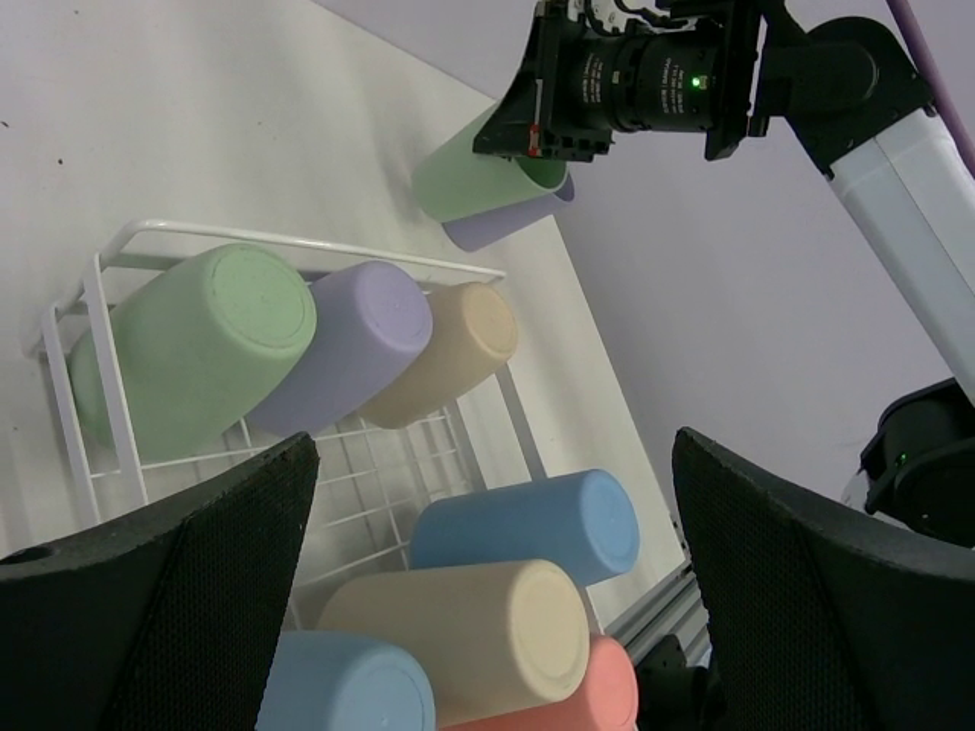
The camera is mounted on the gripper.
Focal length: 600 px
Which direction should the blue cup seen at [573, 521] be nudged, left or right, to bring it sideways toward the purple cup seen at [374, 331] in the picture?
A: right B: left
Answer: B
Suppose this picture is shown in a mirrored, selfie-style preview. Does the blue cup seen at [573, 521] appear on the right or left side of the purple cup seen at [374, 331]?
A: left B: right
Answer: A
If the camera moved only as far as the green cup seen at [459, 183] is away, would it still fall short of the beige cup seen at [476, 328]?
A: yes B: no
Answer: B
